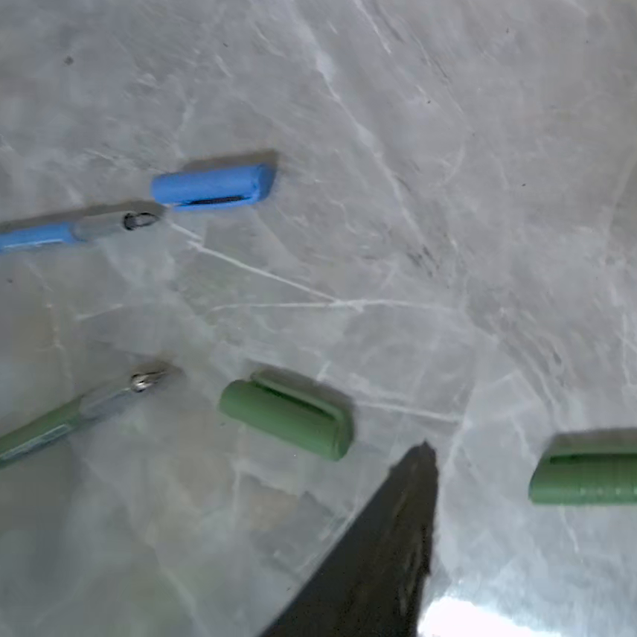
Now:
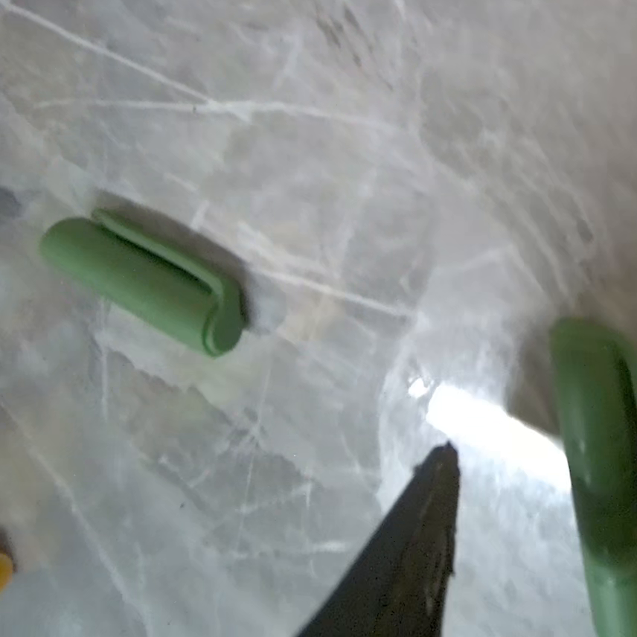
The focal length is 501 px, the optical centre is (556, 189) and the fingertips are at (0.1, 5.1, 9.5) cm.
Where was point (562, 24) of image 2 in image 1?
[539, 253]
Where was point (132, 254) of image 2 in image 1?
[281, 400]
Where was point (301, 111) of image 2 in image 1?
[395, 303]
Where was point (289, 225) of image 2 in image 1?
[383, 371]
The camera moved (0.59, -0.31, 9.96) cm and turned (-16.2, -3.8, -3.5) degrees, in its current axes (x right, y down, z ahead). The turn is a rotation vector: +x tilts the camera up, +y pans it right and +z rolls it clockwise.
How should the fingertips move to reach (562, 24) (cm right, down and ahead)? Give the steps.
In image 1: (539, 253)
Lens distortion: small, but non-square pixels can throw off triangulation
Estimated depth ~ 9.8 cm
Right of the camera ~ 0.1 cm
Down from the camera ~ -3.0 cm
From the fingertips = (right, down, depth) - fingertips = (0.1, -3.0, 9.8) - (0.1, 5.1, 9.5) = (0.0, -8.1, 0.3) cm
Between the fingers? no
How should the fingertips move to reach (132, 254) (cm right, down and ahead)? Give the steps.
In image 1: (281, 400)
Lens distortion: small
Without the rotation = (281, 400) rotated by (16.2, 3.8, 3.5) degrees = (332, 229)
Shift in x = 332 - 132 = 200 px
Pixels from centre = 332 - 556 = -224 px
Depth = (focal length * move right - pixels from centre * move ahead) / shift = (501 * 0.59 - (-224) * 9.96) / 200 = (295.59 - (-2231.04)) / 200 = 2526.63 / 200 = 12.6 cm
Right of the camera = (x - centre x) * depth / focal length = (132 - 556) * 12.6 / 501 = -10.7 cm
Down from the camera = (y - centre y) * depth / focal length = (254 - 189) * 12.6 / 501 = 1.6 cm
From the fingertips = (right, down, depth) - fingertips = (-10.7, 1.6, 12.6) - (0.1, 5.1, 9.5) = (-10.8, -3.5, 3.1) cm
Between the fingers? no
